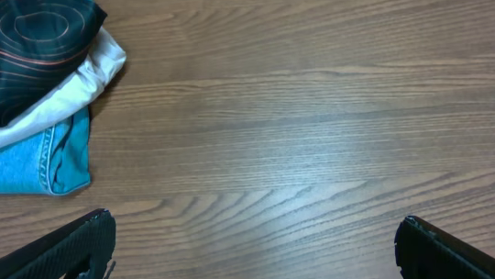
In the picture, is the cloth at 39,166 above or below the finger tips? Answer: In the picture, the cloth at 39,166 is above the finger tips.
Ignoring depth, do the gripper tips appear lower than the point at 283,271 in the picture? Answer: No.
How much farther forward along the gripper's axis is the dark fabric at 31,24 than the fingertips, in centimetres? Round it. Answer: Roughly 25 cm.
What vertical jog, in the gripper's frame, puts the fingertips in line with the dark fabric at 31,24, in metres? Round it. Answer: Go 0.03 m up.
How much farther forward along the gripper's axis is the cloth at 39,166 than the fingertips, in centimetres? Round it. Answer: Roughly 21 cm.
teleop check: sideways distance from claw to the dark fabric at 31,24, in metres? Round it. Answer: I'd say 0.24 m left.
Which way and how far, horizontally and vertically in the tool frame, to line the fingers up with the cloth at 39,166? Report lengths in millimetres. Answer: The gripper should go 248 mm left and 122 mm down.
